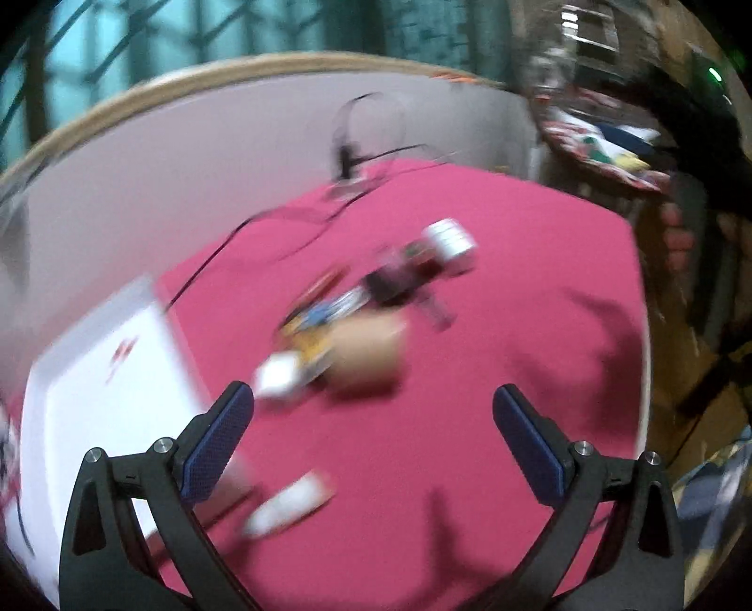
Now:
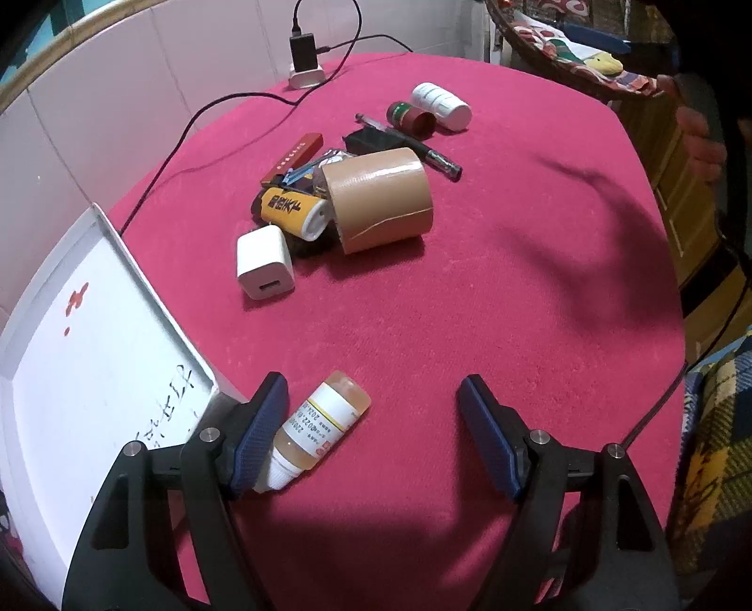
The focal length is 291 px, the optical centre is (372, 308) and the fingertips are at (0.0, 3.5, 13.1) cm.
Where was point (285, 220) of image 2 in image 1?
[303, 349]
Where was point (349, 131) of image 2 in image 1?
[369, 269]
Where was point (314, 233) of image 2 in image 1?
[320, 370]
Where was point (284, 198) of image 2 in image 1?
[305, 330]
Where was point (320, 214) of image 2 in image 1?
[327, 357]
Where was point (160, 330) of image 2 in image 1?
[188, 407]
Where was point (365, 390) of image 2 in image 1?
[328, 495]
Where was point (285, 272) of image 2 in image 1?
[292, 395]
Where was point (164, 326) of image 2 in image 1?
[191, 406]
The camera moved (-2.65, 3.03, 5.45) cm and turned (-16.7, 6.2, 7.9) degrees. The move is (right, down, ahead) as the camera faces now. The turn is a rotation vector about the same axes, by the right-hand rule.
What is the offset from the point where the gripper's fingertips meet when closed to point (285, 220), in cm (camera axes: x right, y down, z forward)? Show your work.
Match in image 1: (303, 349)
Lens distortion: too large to triangulate
Depth ≈ 15.1 cm
Right of the camera ≈ -4.8 cm
Down from the camera ≈ -4.9 cm
Offset = (right, down, depth) − fingertips = (-4.8, -4.9, 15.1) − (0.0, 3.5, 13.1) = (-4.8, -8.4, 2.0) cm
Between the fingers? no
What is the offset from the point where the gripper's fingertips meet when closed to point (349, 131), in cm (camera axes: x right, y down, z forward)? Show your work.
Match in image 1: (369, 269)
Lens distortion: too large to triangulate
Depth ≈ 24.7 cm
Right of the camera ≈ -2.3 cm
Down from the camera ≈ -17.4 cm
Offset = (right, down, depth) − fingertips = (-2.3, -17.4, 24.7) − (0.0, 3.5, 13.1) = (-2.3, -20.9, 11.6) cm
Between the fingers? no
